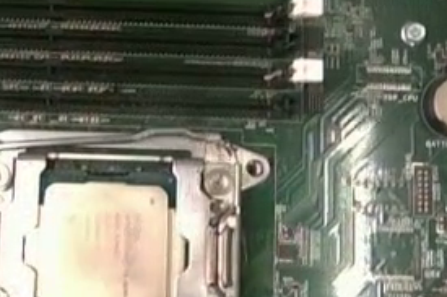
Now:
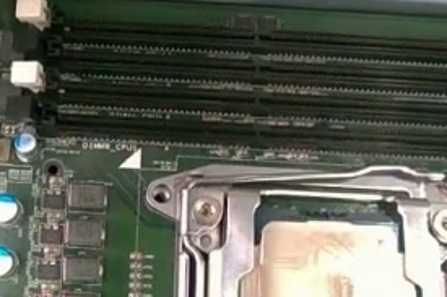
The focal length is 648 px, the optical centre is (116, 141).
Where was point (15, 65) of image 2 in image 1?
out of view
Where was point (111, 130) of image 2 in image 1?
out of view
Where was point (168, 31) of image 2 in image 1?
out of view
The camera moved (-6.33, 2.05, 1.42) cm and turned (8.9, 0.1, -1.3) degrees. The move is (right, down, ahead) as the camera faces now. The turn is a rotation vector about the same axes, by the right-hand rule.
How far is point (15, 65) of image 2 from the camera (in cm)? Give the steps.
In image 1: out of view, so can't triangulate
Depth ≈ 18.0 cm
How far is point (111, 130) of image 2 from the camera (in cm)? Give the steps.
In image 1: out of view, so can't triangulate
Depth ≈ 19.3 cm
